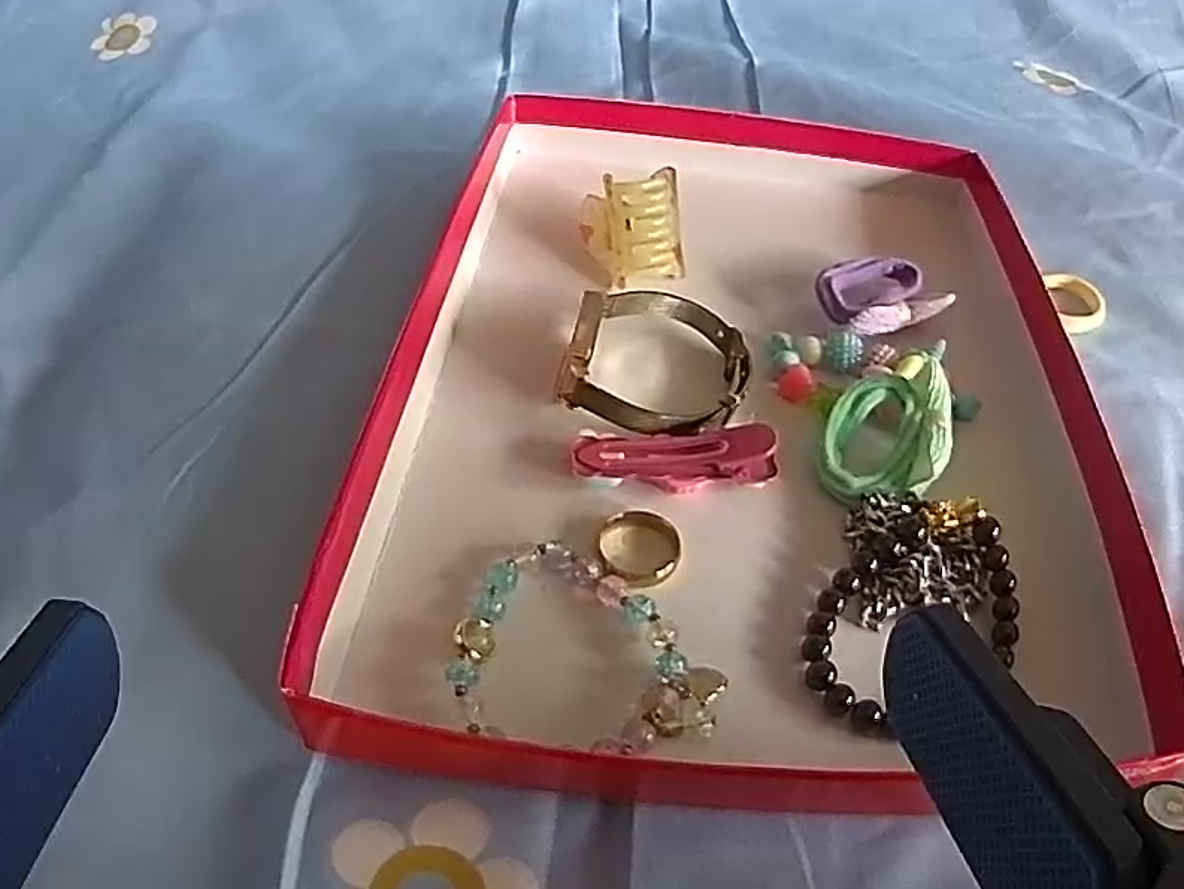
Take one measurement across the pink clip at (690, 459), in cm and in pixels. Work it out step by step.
Actual size ≈ 5.7 cm
Edges: (571, 466), (775, 455)
Size in pixels = √((775 - 571)² + (466 - 455)²) = 204 px
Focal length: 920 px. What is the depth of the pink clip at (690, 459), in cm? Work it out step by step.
Depth = focal length × actual size / size in pixels = 920 × 5.7 / 204 = 25.7 cm
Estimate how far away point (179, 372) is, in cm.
30.8
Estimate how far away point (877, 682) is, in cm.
20.4
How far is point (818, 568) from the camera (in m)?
0.233
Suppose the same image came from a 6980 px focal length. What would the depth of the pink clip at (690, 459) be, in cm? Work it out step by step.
Depth = focal length × actual size / size in pixels = 6980 × 5.7 / 204 = 195.0 cm
